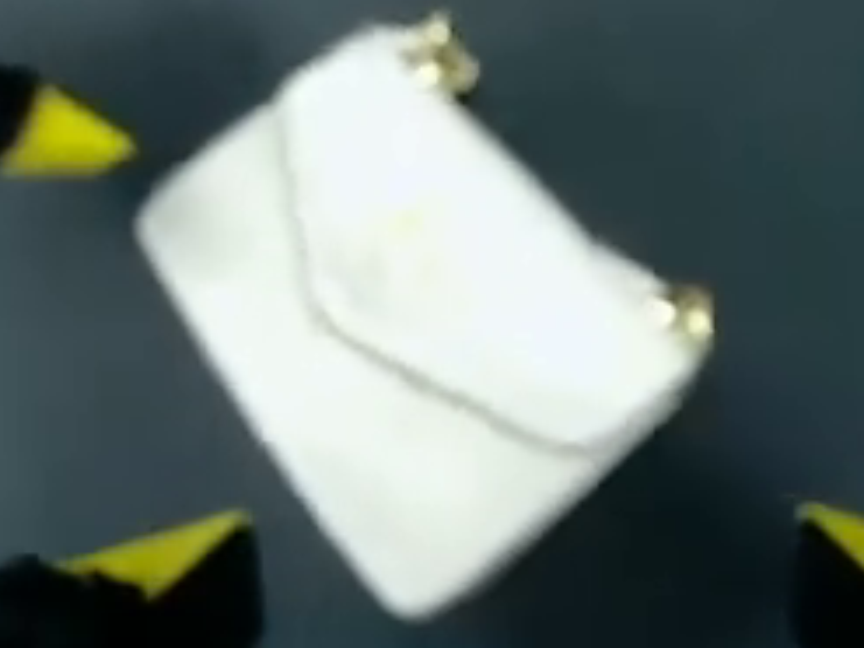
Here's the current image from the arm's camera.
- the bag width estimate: 14 centimeters.
